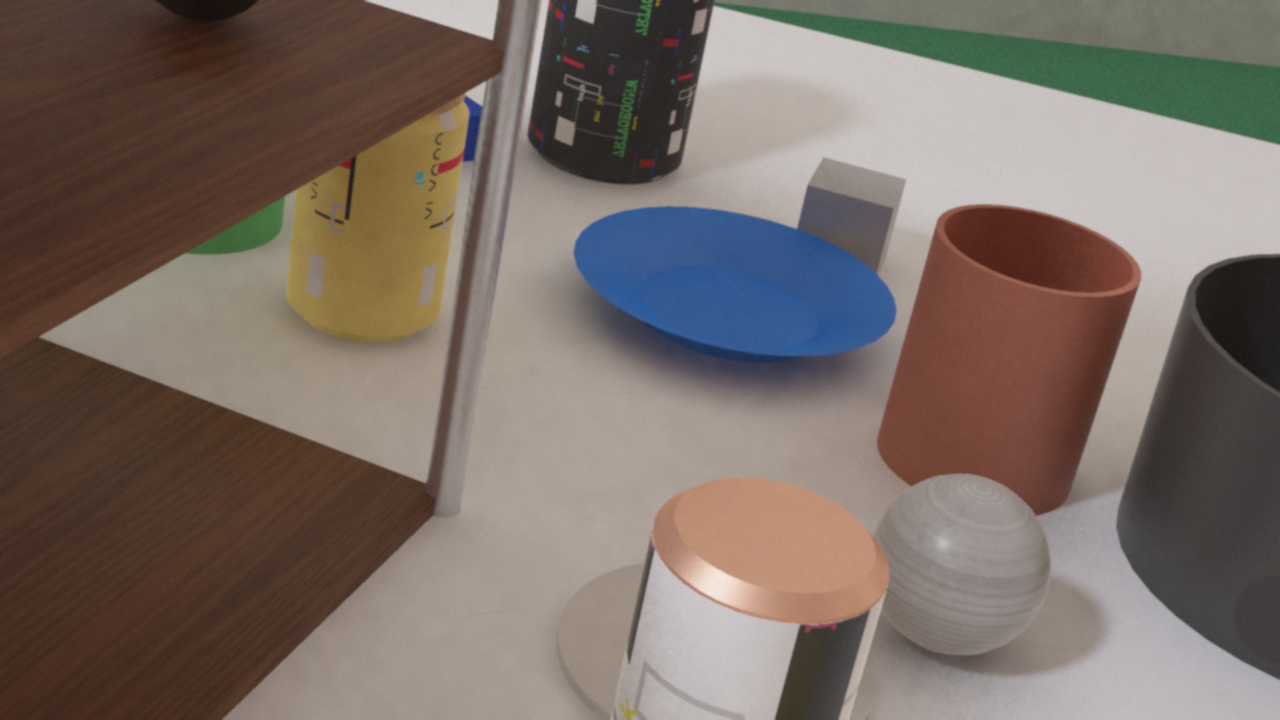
- shallower of the block at pixel 852,209 and the ball at pixel 962,564: the ball
- estimated depth of the plate at pixel 734,283: 84.1cm
- camera range to pixel 123,473: 61.8cm
- the mug at pixel 1007,351 camera range: 67.8cm
- distance between the block at pixel 852,209 and the plate at pixel 734,283: 6.7cm
- closer one (pixel 1200,546, pixel 484,7): pixel 1200,546
- depth of pixel 9,197: 42.0cm
